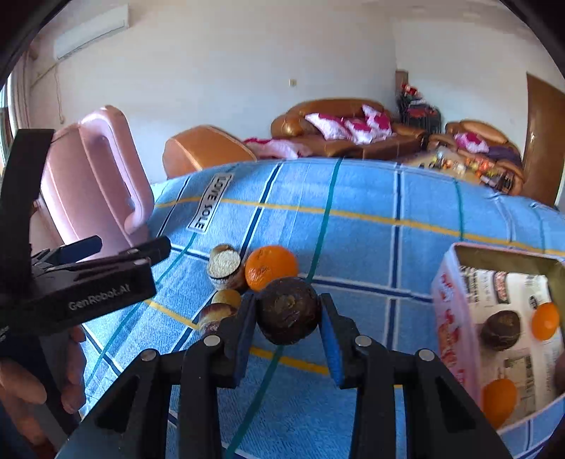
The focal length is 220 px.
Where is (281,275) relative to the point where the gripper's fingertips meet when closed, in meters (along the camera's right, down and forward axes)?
(-0.004, -0.011, 0.043)

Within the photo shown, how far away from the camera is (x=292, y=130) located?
2.013 m

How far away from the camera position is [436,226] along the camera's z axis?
0.618ft

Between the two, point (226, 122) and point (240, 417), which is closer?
point (240, 417)

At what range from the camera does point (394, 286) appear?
0.172 metres

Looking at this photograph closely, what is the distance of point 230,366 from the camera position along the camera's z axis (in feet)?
0.229

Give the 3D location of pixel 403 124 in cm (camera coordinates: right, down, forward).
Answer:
(181.0, -181.9, 260.1)

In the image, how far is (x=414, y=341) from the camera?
13.0 cm

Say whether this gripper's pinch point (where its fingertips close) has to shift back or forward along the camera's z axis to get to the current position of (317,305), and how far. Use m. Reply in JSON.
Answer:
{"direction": "back", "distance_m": 0.019}

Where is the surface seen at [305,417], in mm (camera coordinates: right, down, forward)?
(13, 108, 102)

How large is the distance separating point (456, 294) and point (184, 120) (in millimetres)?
2247

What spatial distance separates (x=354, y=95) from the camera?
8.343 feet

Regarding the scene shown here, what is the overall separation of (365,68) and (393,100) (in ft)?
3.100

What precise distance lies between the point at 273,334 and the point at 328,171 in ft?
0.690

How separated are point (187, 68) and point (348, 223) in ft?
7.341

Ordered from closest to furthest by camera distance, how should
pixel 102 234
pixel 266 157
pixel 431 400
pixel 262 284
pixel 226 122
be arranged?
pixel 431 400, pixel 262 284, pixel 102 234, pixel 266 157, pixel 226 122

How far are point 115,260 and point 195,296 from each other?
10.7cm

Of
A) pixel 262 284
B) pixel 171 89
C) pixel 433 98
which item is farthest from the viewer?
pixel 433 98

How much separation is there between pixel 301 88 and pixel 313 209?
2.644m

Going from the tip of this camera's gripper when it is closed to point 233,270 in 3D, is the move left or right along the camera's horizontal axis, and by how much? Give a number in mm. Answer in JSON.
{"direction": "left", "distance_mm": 44}

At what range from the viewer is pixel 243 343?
8.5 centimetres

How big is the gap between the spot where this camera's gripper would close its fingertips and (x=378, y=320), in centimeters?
7.9

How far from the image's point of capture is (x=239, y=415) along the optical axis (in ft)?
0.348

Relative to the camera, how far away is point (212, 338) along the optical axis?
8.0cm

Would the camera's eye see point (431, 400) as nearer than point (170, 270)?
Yes

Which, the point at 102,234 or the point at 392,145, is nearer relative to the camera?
the point at 102,234

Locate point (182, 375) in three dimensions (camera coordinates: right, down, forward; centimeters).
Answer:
(-3.5, 4.5, 5.7)
